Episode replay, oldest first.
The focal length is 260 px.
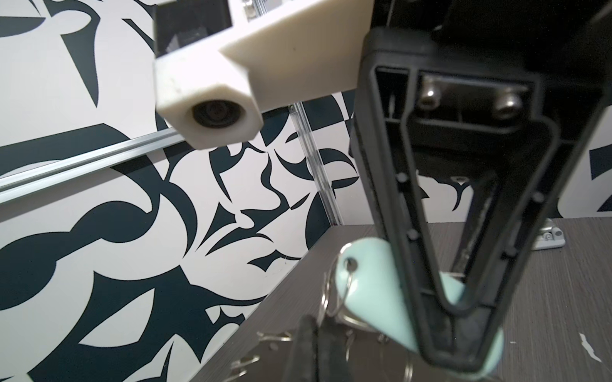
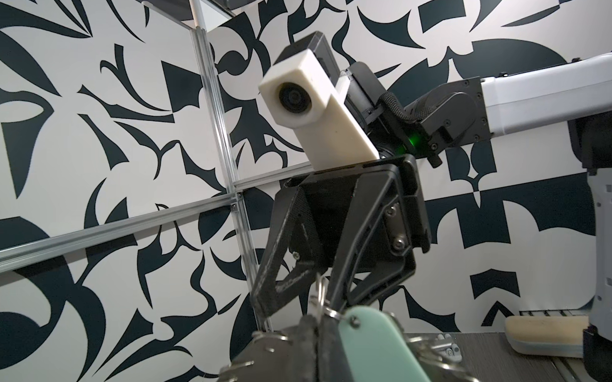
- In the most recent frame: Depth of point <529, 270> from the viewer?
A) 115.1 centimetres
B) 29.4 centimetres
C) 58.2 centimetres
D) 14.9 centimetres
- C) 58.2 centimetres
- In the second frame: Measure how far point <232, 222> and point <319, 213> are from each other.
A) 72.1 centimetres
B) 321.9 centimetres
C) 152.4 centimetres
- A) 72.1 centimetres
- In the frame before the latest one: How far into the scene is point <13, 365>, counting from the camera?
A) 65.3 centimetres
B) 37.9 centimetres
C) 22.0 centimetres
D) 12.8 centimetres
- B) 37.9 centimetres
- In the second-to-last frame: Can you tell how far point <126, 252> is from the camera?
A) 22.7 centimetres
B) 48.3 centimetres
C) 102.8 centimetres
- B) 48.3 centimetres
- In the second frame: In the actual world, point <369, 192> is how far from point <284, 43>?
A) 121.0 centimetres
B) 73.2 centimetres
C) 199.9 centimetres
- B) 73.2 centimetres
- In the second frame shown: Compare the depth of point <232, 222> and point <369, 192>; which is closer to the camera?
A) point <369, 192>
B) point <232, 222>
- A) point <369, 192>
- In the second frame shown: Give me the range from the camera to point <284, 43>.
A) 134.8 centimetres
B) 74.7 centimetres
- B) 74.7 centimetres
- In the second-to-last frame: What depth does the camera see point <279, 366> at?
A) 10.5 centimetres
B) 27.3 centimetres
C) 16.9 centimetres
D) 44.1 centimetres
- A) 10.5 centimetres
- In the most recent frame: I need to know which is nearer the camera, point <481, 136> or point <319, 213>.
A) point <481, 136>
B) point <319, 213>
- B) point <319, 213>
